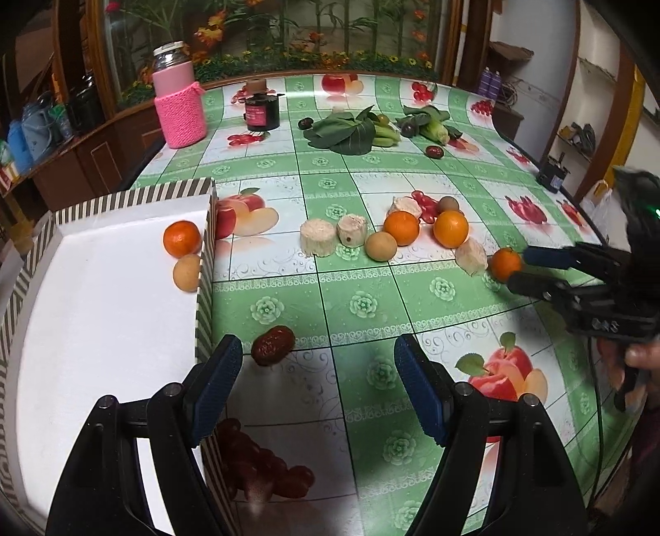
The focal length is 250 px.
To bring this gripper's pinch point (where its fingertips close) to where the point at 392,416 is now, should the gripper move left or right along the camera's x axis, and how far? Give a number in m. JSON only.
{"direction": "right", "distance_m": 0.043}

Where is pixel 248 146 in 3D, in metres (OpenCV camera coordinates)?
(-0.102, -0.181, 0.329)

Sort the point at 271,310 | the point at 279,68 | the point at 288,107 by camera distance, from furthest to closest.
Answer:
the point at 279,68 → the point at 288,107 → the point at 271,310

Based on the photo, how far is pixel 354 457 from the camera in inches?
4.36

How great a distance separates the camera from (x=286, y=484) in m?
0.100

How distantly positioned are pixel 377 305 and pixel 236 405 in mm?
114

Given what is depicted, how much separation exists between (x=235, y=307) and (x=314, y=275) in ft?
0.205

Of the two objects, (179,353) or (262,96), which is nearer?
(179,353)

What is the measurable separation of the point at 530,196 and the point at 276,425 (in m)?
0.457

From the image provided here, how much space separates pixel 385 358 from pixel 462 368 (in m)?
0.056

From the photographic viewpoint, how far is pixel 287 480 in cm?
10.2

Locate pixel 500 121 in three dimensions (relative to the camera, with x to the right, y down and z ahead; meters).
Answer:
(1.112, -0.908, 1.051)

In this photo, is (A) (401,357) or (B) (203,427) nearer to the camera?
(B) (203,427)

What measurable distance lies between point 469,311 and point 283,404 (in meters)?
0.149

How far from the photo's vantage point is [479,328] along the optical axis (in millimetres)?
160

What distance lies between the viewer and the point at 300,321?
166 millimetres

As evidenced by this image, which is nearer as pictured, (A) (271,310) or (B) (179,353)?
(B) (179,353)

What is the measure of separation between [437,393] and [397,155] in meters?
0.328

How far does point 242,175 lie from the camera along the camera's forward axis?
0.903ft

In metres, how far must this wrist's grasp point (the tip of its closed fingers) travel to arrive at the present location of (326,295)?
0.051

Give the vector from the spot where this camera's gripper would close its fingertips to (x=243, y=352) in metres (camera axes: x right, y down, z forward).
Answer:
(-0.047, 0.017, 0.019)

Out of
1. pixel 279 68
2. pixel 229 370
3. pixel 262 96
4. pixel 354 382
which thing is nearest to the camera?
pixel 229 370

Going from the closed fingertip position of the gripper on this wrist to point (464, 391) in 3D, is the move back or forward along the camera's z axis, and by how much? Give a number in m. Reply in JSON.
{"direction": "back", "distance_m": 0.063}

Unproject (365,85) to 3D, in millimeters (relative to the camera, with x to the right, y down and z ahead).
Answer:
(102, -398, 436)

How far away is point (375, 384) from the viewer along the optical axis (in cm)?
13.8

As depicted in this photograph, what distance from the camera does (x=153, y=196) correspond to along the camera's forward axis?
0.670 feet

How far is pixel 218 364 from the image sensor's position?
0.087 meters
